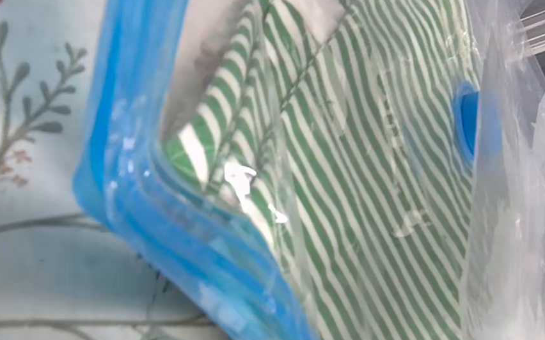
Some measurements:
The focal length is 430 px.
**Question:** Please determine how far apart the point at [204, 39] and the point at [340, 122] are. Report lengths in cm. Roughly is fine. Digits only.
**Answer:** 6

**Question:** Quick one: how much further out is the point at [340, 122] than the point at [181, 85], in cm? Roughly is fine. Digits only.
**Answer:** 4

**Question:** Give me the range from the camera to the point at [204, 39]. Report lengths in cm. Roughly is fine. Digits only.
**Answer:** 13

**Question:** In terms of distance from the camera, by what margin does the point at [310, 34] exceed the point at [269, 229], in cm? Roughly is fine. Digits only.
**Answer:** 4

